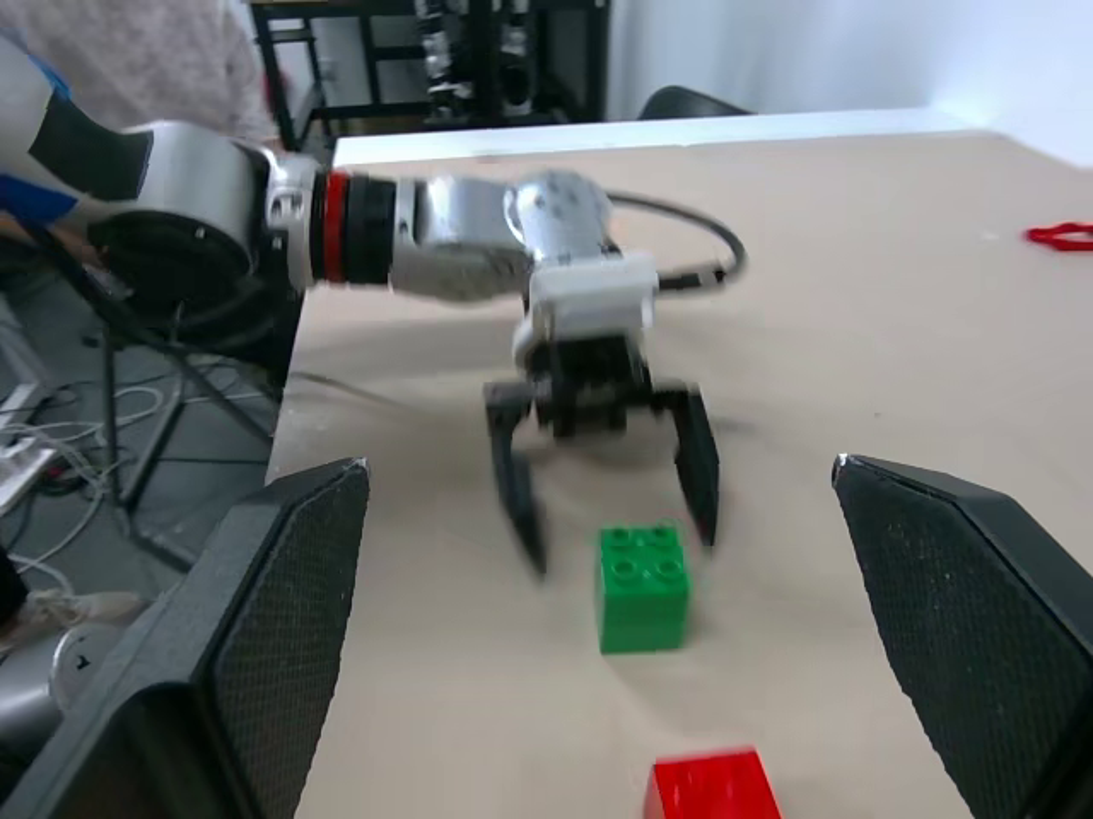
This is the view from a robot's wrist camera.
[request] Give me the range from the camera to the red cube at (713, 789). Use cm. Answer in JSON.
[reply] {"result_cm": 17.5}
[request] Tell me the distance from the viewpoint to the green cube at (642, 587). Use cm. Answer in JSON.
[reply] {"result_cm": 22.6}
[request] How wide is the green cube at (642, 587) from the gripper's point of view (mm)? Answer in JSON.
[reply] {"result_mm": 31}
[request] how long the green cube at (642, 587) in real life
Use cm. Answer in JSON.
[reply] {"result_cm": 4.6}
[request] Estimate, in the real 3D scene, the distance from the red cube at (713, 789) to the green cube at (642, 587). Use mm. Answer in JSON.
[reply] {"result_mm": 66}
